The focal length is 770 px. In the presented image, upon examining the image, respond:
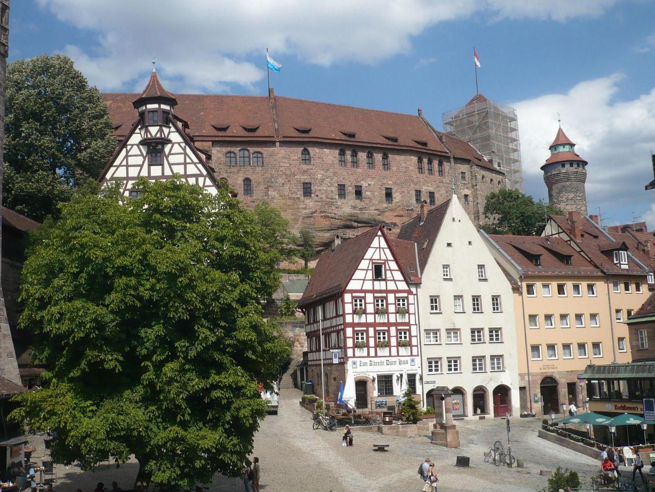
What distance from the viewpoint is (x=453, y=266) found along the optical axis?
4655 cm

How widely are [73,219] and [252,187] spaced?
50879 mm

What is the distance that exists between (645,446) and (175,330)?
21406mm

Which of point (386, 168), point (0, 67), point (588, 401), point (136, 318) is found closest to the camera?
point (136, 318)

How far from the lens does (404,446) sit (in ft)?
106

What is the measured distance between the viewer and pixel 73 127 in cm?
4957

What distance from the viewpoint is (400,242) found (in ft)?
159

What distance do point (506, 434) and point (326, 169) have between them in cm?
4274

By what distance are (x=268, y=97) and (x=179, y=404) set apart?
62.1 meters

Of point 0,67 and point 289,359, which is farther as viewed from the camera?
point 289,359

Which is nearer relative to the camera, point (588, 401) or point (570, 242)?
point (588, 401)

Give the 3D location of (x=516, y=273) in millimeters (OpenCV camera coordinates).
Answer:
(11957, 1761, 48872)

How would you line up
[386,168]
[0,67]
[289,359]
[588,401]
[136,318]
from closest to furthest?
[136,318] → [0,67] → [588,401] → [289,359] → [386,168]

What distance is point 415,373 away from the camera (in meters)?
43.6

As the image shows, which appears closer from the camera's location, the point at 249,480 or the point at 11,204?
the point at 249,480

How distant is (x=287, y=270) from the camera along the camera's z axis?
203ft

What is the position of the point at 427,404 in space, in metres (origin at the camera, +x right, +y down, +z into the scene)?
(5.58, 8.79, 42.96)

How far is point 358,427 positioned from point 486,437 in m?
6.06

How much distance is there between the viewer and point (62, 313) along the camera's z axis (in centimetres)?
2032

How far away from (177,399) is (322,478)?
846cm

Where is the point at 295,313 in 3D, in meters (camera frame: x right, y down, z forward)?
(-2.21, 4.67, 53.71)

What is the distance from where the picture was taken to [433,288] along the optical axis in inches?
1796

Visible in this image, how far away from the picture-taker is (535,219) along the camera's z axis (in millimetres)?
72323
